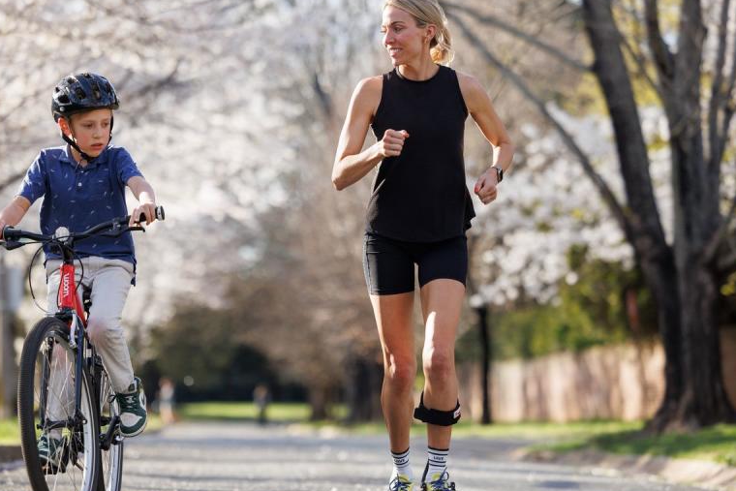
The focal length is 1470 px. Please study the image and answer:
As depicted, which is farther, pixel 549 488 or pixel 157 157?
pixel 157 157

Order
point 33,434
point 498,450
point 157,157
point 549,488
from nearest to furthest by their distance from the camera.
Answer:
point 33,434, point 549,488, point 498,450, point 157,157

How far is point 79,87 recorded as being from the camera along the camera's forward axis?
6.72 m

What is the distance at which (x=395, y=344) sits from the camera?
21.8 ft

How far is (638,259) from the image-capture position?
17460mm

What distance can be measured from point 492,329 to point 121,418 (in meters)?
32.5

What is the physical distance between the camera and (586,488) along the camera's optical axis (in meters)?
10.7

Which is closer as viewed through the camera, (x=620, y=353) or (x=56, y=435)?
(x=56, y=435)

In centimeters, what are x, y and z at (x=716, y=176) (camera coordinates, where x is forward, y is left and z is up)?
(1653, -390, 77)

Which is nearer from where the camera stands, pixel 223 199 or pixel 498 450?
pixel 498 450

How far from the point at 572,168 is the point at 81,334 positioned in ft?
73.4

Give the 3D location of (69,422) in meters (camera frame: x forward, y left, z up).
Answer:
(6.29, 1.29, -0.76)

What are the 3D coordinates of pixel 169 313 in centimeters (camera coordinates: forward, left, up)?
(4734, 641, -220)

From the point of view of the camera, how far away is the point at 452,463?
1580 cm

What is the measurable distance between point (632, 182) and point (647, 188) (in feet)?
0.62

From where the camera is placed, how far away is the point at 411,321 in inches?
269

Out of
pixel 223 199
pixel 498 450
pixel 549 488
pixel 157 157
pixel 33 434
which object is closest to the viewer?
pixel 33 434

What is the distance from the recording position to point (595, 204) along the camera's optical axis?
27495 mm

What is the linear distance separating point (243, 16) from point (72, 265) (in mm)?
10682

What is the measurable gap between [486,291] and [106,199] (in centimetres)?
2587

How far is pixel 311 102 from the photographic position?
3722cm

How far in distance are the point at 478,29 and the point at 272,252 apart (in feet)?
50.0

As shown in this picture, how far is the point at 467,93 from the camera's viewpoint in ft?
22.4
